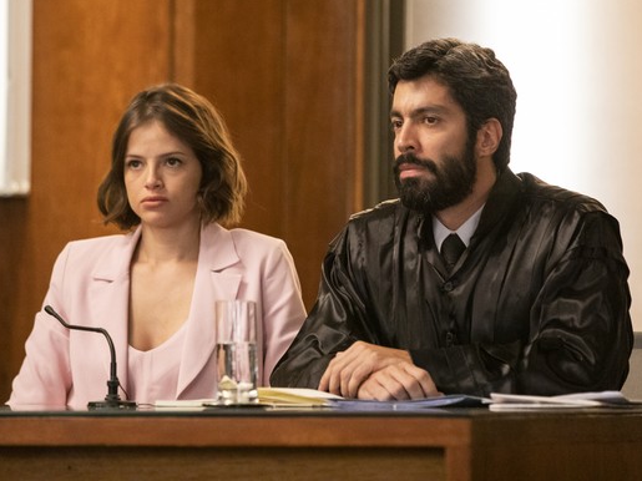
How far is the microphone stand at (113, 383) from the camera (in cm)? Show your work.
Opposite edges: (48, 305), (96, 409)
Real span ≈ 20.9 cm
Apparent span = √((96 - 48)² + (409 - 305)²) = 115 px
Focal length ≈ 2850 px
Depth = focal length × real span / apparent span = 2850 × 20.9 / 115 = 518.0 cm
